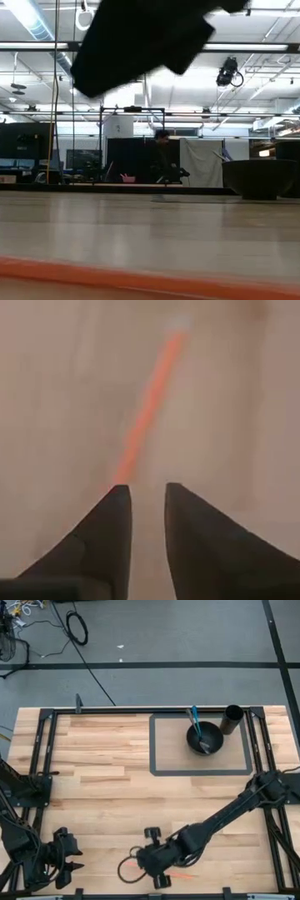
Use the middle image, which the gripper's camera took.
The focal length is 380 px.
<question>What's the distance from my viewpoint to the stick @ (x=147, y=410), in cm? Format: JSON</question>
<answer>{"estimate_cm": 18.6}</answer>
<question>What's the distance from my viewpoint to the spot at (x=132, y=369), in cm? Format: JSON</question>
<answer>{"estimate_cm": 19.1}</answer>
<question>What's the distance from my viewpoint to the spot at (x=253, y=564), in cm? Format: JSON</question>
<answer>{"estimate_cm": 6.4}</answer>
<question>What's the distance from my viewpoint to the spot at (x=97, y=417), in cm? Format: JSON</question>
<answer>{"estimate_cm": 18.4}</answer>
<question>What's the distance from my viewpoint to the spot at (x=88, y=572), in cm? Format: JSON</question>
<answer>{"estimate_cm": 5.9}</answer>
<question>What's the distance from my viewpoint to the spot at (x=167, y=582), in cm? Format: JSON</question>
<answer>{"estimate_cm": 16.9}</answer>
